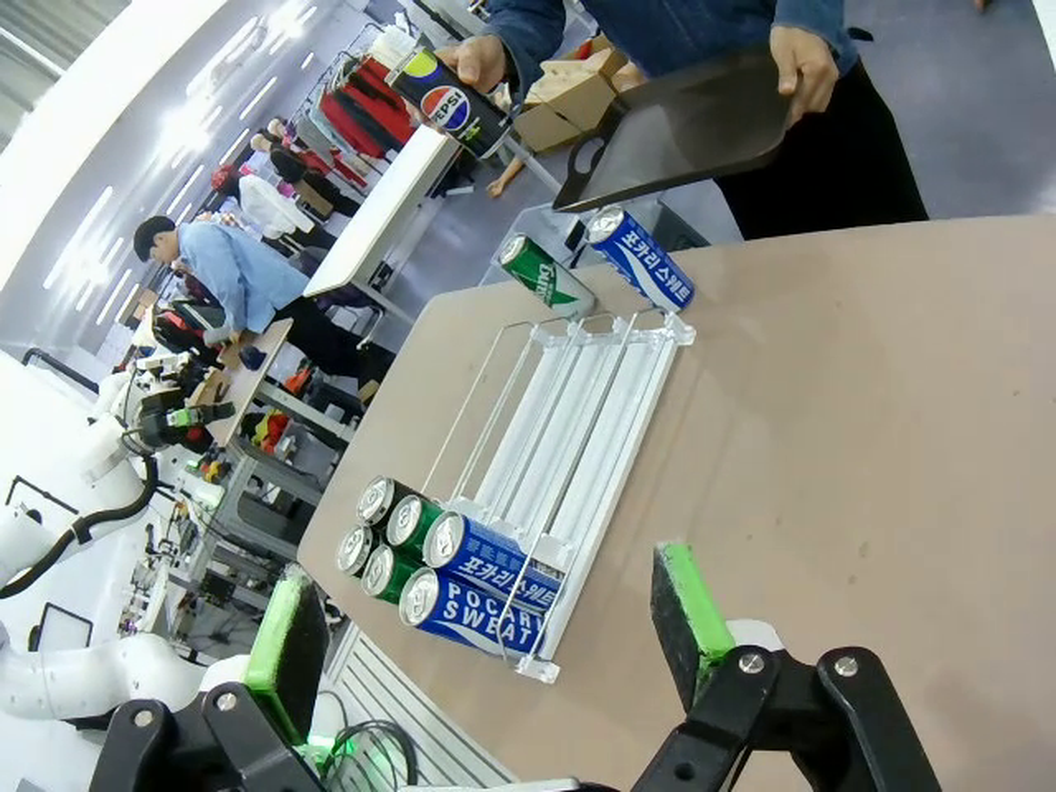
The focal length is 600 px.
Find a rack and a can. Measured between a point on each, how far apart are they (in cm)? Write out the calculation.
Rack: at (555, 449), depth ≈ 66.5 cm
Can: at (617, 235), depth ≈ 57.9 cm
Difference across the image ≈ 22.6 cm
Depth difference = 66.5 − 57.9 = 8.6 cm
Total distance = √(difference across the image² + depth difference²) = √(22.6² + 8.6²) = 24.2 cm
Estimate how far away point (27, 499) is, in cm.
188.0
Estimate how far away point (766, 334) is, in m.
0.535
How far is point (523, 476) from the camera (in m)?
0.681
